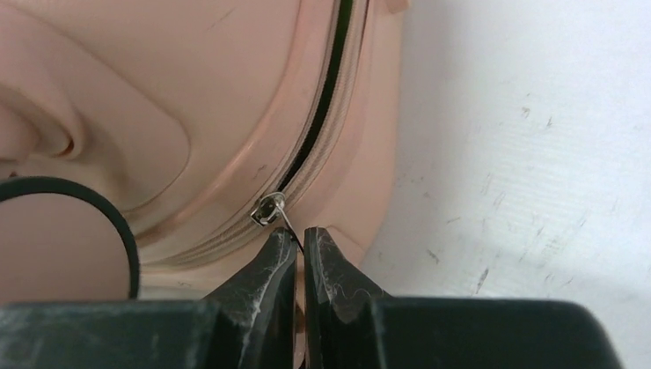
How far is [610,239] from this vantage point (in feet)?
0.627

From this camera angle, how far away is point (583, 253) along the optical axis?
19.3cm

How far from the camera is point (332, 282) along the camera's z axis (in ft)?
0.289

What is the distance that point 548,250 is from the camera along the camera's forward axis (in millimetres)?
201

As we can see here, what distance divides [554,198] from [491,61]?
11.1 centimetres

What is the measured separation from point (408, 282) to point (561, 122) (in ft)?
0.425

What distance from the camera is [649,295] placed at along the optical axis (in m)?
0.175

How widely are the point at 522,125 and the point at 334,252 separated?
0.183 meters

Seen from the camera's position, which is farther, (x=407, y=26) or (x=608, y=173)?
(x=407, y=26)

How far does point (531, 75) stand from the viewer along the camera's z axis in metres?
0.251

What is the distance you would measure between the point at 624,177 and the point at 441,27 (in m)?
0.172

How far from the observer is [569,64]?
9.53 inches

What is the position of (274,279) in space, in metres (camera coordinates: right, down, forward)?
(-0.012, 0.023, 0.090)

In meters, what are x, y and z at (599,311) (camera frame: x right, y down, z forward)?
(0.127, 0.059, 0.180)

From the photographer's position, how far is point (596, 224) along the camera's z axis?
197mm

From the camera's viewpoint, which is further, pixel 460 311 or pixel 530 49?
pixel 530 49

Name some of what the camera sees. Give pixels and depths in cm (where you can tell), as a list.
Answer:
- zip [326, 109]
- slider [268, 210]: 16.7 cm

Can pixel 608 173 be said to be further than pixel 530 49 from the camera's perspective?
No
